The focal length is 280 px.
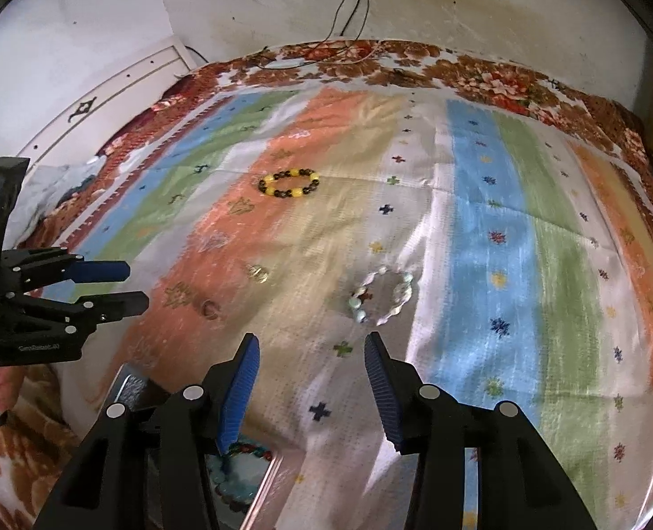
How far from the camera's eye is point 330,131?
0.46 m

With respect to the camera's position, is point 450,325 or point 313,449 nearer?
point 313,449

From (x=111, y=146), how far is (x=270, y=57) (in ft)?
2.25

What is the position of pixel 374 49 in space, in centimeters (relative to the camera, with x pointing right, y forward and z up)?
(17.9, 73.7, 76.7)

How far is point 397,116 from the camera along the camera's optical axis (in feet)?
1.57

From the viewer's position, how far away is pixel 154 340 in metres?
0.24

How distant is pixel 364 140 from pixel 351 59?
1.891 feet

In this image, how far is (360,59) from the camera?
0.73 meters

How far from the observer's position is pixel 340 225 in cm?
31.4

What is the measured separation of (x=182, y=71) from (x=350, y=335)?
1399 mm

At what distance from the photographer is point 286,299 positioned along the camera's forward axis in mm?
262

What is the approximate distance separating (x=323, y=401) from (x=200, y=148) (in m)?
0.54

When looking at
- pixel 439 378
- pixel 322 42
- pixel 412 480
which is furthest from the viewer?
pixel 322 42

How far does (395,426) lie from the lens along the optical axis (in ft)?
0.23

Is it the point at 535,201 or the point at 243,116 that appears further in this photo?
the point at 243,116

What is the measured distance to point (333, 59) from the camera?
0.75m

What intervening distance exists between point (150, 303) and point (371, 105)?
0.56m

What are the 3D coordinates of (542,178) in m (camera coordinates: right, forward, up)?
(0.371, 0.345, 0.152)

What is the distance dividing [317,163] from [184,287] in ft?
0.86

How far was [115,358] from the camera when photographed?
0.23m

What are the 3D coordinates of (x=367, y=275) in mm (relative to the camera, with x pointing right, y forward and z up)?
(40, 269, -10)

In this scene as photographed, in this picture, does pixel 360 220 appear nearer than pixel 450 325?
No

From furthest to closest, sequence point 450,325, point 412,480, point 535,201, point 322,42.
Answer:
point 322,42 > point 535,201 > point 450,325 > point 412,480
